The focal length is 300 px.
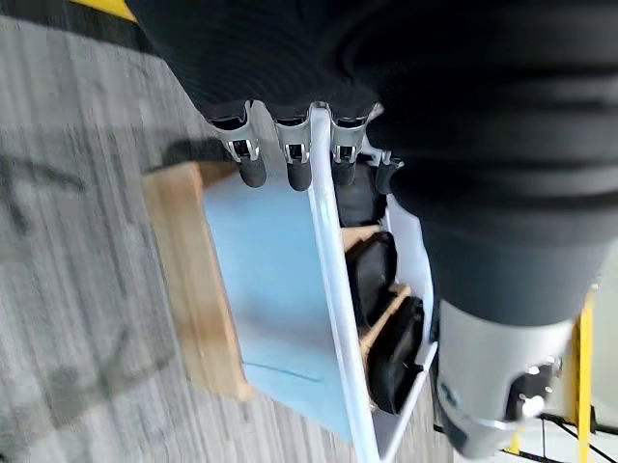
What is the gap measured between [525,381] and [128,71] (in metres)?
0.670

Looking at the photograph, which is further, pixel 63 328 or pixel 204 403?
pixel 204 403

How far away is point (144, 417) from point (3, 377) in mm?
223

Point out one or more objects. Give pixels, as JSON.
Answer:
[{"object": "box wall", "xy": [281, 300]}]

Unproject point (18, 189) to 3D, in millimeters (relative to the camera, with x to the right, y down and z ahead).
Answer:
(-407, -81, 414)

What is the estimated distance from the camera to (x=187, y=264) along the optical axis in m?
0.520

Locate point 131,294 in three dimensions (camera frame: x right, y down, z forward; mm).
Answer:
(-317, 80, 524)

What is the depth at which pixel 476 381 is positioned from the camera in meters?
0.074

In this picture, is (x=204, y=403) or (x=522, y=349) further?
(x=204, y=403)

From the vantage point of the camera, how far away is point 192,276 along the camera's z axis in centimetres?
52.0

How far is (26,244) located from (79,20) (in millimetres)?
352

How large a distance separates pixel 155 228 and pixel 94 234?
93 millimetres

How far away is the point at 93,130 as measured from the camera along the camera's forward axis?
0.481 meters

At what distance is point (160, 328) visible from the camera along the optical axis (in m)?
0.563

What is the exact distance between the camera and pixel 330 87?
0.254 feet

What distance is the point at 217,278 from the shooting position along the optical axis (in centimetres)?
48.5

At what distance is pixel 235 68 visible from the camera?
74mm

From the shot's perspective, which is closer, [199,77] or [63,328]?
[199,77]
